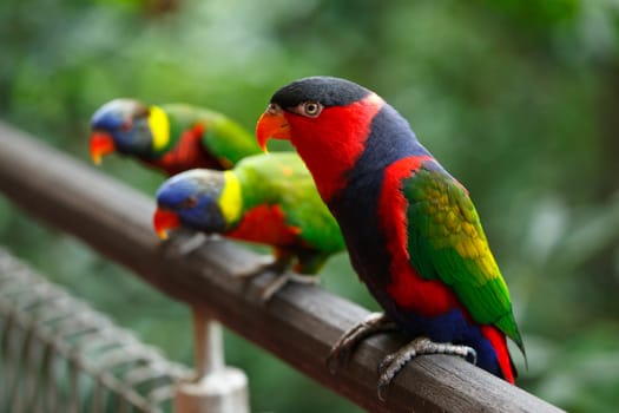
What's the depth of the parrot at x=397, y=227 in this frame, in inches? Answer in JSON.
=> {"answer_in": 34.5}
How far is pixel x=219, y=314 from me, looking through this camera, in inches? Answer in JSON.
=> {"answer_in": 40.9}
depth of pixel x=350, y=152
In inches, please. Answer in JSON.
=> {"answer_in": 34.3}
the depth at pixel x=357, y=340, in inches? Answer in JSON.
=> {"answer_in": 35.6}
Say the depth of pixel x=321, y=122. In inches, please. Answer in JSON.
=> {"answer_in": 33.7}
What's the as-the-crow-flies distance from the parrot at x=397, y=227 to pixel x=350, y=152, in inches? Answer in JSON.
=> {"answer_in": 2.2}
How long would a straight line from pixel x=357, y=340 to pixel x=321, y=122 be, in inches? Answer in JSON.
=> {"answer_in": 6.0}
